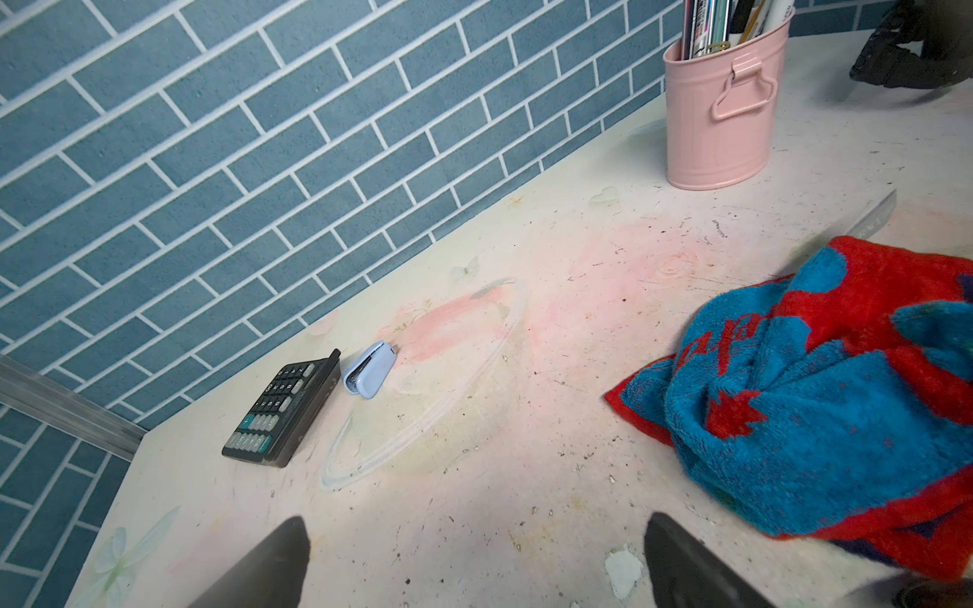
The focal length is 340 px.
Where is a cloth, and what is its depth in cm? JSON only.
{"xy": [809, 402], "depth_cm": 15.2}
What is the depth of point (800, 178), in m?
0.31
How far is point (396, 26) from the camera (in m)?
0.42
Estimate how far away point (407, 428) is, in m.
0.30
